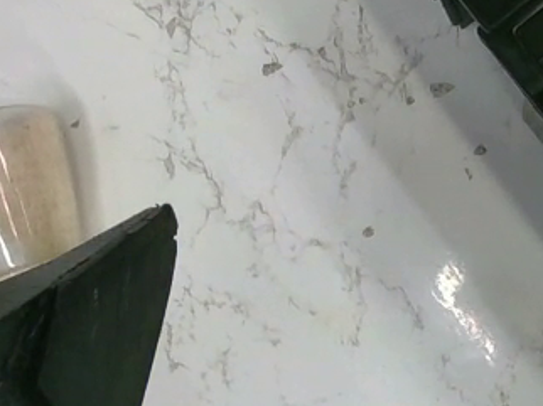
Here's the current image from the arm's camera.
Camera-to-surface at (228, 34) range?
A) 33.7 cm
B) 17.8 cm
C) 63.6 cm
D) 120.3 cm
A
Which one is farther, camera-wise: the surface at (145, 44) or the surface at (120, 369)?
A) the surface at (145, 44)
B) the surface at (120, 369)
A
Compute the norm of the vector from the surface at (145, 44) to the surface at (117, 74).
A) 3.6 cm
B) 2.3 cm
B
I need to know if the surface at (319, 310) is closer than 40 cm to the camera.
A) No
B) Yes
B
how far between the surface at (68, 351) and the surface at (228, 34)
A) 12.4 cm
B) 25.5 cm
B
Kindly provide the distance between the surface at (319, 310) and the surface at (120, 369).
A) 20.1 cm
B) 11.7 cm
A
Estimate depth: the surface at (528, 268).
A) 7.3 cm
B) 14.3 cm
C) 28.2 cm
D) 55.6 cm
C
